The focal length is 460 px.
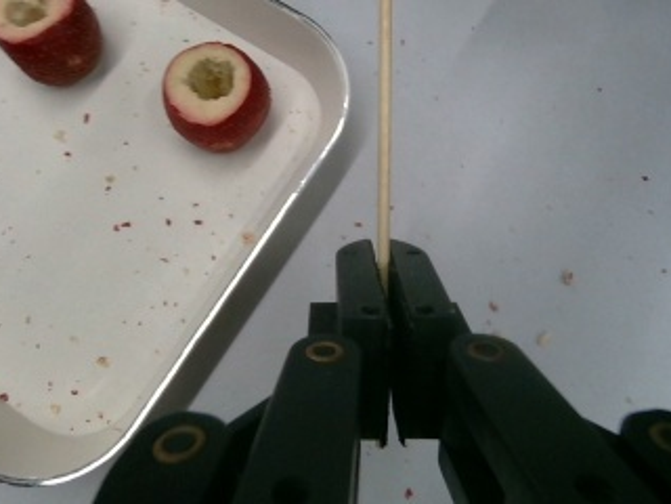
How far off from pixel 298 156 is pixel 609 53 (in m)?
0.11

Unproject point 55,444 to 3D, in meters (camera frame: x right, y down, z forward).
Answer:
(-0.078, 0.054, 0.125)

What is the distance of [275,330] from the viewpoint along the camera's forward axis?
0.14 meters

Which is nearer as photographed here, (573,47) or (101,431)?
(101,431)

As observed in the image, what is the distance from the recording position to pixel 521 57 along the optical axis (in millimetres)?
154

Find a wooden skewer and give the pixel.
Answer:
[384, 127]

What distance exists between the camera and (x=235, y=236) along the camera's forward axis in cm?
13.9

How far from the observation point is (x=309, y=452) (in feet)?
0.17

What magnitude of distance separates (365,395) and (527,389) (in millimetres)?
26

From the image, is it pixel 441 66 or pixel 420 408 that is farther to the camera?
pixel 441 66

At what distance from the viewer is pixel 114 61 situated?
0.15 metres

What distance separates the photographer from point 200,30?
15.3cm

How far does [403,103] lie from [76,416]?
0.455 ft

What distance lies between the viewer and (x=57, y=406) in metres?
0.13

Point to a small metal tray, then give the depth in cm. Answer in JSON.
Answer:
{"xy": [97, 261], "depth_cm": 13.7}

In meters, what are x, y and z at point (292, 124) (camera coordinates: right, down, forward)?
(-0.014, -0.041, 0.147)

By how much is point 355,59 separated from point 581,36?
0.257ft

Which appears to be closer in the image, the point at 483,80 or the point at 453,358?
the point at 453,358

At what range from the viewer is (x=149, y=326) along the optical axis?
134 millimetres
